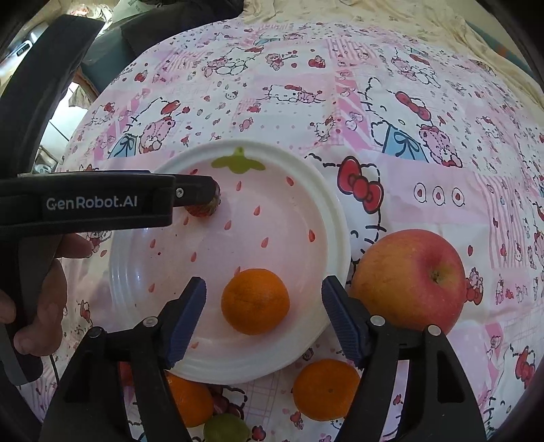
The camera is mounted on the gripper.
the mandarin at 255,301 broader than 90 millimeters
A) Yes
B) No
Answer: B
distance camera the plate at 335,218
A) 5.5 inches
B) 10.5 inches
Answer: A
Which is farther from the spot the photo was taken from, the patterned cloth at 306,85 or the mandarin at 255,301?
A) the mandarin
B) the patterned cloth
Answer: B
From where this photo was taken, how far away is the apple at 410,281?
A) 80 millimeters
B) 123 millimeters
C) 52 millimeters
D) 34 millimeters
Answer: A
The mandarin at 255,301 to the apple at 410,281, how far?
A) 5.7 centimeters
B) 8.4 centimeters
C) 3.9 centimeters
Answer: B
